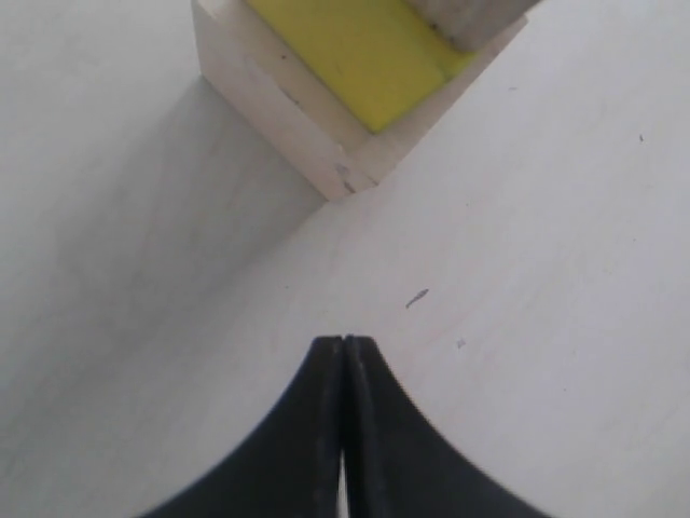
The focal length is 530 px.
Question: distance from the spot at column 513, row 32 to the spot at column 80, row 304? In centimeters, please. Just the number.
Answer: 19.7

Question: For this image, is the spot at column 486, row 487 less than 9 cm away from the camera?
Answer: yes

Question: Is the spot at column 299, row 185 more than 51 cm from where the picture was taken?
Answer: no

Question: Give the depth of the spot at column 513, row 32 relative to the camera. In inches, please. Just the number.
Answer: 7.1

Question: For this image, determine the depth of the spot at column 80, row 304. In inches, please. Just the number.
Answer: 8.7

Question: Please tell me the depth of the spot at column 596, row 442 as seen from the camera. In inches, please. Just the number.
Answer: 11.0

